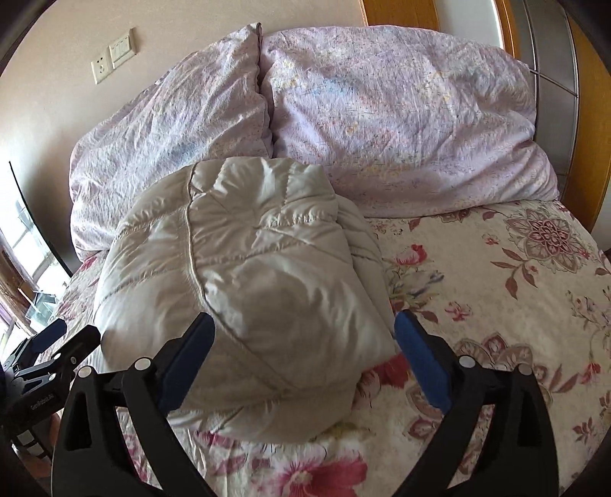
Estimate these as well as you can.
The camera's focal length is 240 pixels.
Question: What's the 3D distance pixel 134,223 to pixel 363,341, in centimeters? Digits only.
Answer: 24.2

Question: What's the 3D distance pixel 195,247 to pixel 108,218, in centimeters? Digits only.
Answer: 41.5

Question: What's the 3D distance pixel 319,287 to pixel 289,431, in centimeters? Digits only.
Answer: 10.8

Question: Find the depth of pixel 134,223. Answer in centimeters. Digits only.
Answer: 20.2

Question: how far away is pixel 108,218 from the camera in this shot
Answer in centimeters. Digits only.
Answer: 37.5

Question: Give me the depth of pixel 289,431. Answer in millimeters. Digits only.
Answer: 128

